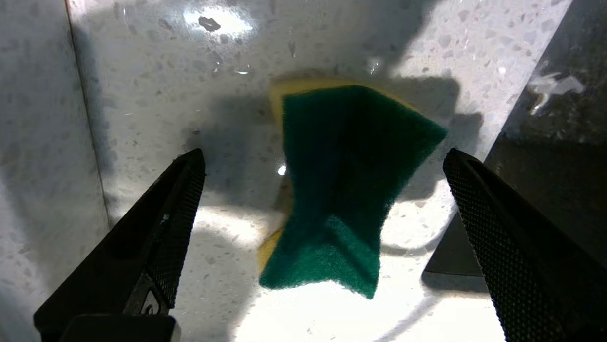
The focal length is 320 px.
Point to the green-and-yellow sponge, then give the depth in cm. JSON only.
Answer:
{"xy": [343, 190], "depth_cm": 11.9}

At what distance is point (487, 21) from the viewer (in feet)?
0.336

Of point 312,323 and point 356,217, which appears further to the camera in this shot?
point 312,323

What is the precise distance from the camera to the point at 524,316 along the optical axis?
0.072m

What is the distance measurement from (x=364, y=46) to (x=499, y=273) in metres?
0.076

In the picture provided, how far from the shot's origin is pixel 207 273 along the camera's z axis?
14.8cm

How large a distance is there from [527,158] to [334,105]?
10.66 inches

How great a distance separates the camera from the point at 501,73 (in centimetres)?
11.2

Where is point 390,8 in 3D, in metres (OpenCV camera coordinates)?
(0.026, -0.049, 0.097)

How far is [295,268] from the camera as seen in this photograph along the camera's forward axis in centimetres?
13.9

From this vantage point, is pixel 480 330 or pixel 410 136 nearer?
pixel 410 136

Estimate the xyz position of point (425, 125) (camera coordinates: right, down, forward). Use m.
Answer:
(0.036, -0.013, 0.095)

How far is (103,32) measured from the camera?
0.090 meters

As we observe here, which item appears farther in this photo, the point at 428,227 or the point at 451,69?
the point at 428,227

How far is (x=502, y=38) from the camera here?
0.106 metres

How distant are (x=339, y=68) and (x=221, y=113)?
0.136ft

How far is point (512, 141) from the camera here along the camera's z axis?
301 millimetres

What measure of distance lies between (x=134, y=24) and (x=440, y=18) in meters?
0.091
